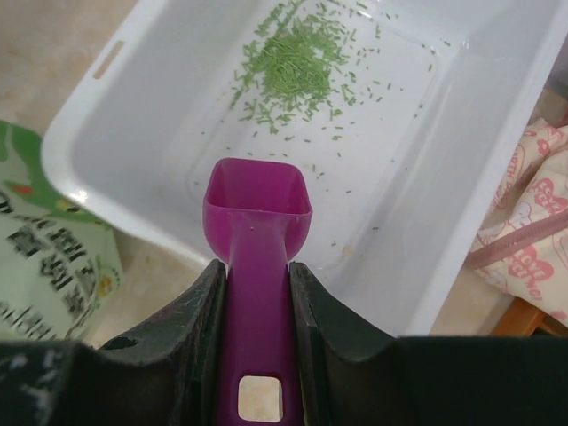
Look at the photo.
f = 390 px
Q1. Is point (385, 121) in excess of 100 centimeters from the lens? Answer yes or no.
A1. No.

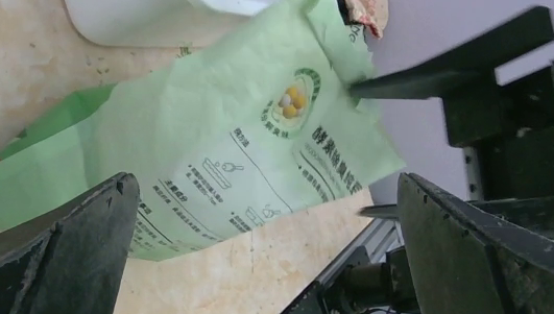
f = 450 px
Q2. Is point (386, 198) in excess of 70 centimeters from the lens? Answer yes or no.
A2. Yes.

